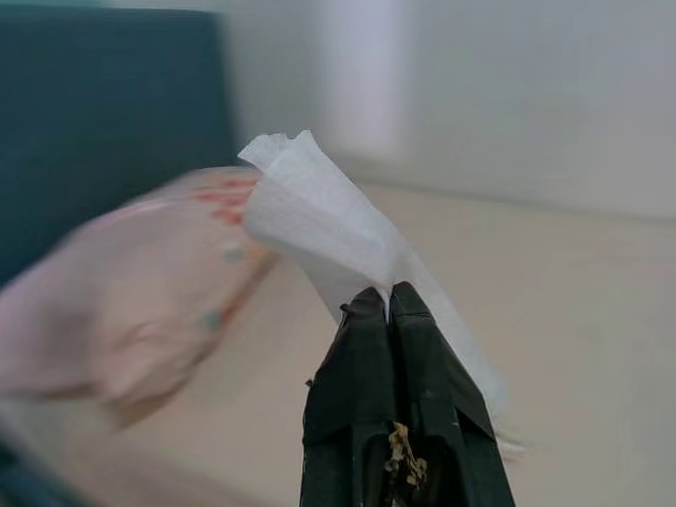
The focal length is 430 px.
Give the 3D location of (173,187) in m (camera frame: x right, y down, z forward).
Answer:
(-0.333, -0.121, 0.870)

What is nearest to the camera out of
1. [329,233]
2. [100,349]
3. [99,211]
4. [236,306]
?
[329,233]

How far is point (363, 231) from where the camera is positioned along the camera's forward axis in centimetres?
11.1

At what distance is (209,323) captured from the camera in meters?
0.628

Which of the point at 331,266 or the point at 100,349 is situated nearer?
the point at 331,266

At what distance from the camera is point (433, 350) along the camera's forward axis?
0.074 metres

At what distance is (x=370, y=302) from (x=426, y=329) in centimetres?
1.6

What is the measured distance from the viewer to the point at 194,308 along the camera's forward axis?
0.607 metres

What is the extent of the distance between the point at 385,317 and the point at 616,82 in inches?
40.87

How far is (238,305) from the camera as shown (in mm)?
725

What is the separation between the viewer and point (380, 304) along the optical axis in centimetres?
9.2

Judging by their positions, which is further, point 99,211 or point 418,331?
point 99,211

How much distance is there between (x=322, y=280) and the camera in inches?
4.50

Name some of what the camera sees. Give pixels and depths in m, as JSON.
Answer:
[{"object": "thin white tissue", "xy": [317, 218], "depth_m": 0.110}]

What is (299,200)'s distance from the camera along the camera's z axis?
11.1 centimetres

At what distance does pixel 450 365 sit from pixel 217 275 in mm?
632

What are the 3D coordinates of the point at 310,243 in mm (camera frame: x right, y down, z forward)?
(-7, -1, 110)

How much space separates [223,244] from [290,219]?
633 millimetres
